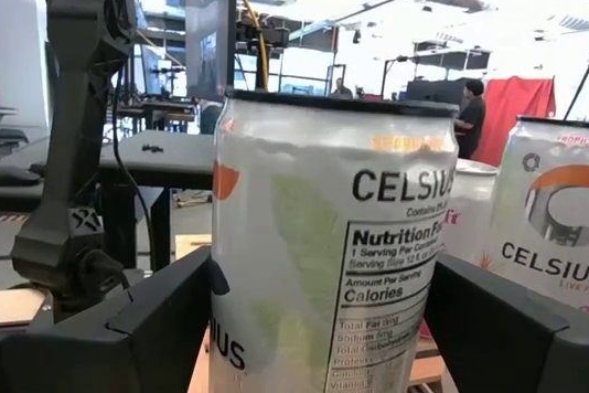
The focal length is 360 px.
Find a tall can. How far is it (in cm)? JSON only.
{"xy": [336, 166], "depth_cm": 6.1}
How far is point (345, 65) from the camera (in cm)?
466.4
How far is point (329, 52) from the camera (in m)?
4.647
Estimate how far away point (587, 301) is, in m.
0.145
